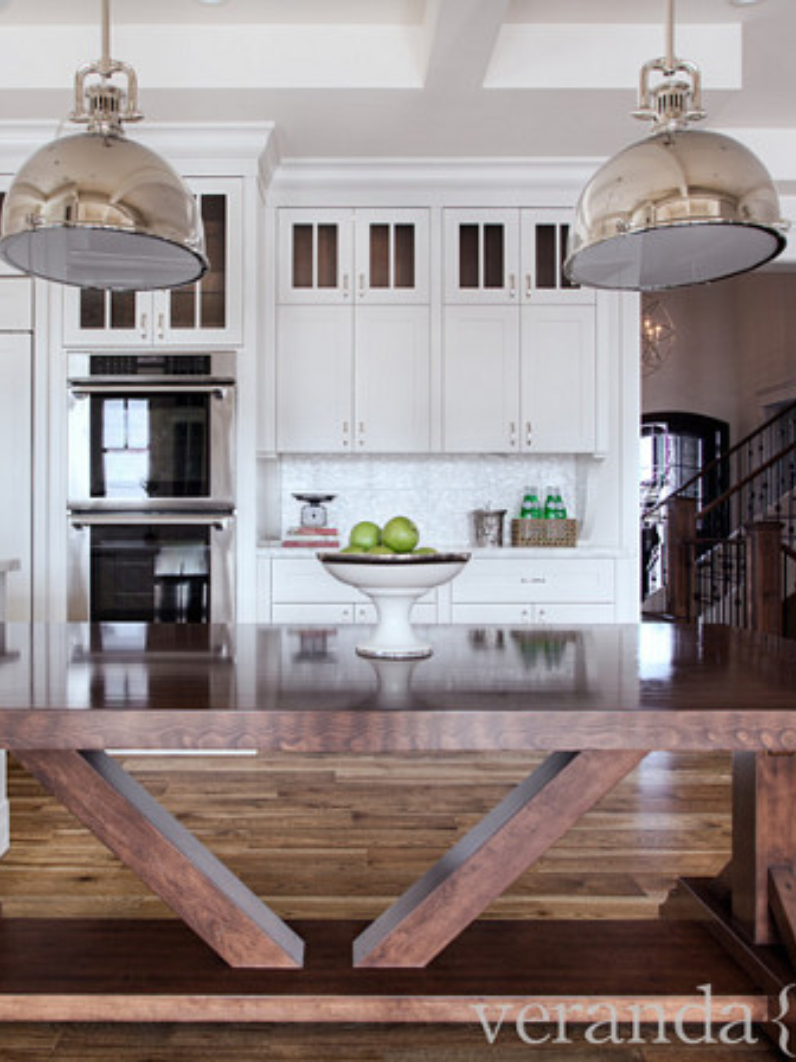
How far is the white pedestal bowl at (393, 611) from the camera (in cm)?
158.8
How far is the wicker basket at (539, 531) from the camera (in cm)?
422.3
